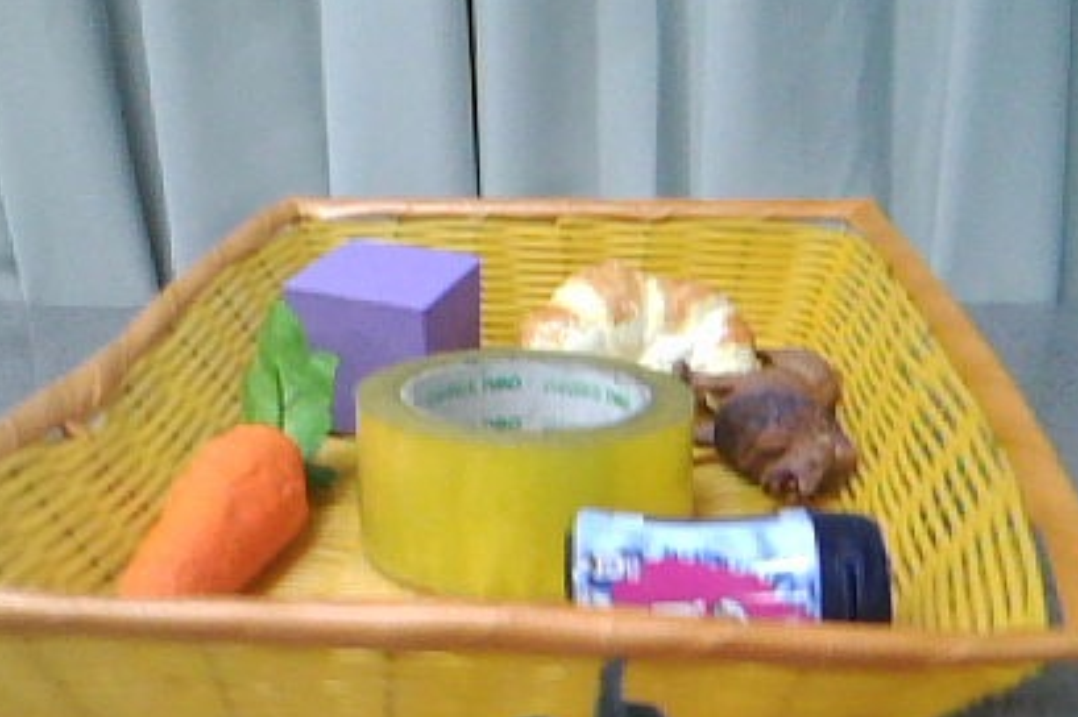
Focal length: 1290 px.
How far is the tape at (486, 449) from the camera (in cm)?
39.9
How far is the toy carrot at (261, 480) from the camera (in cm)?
40.5
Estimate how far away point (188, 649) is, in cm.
26.7
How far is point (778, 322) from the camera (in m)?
0.607
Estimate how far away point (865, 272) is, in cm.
55.1
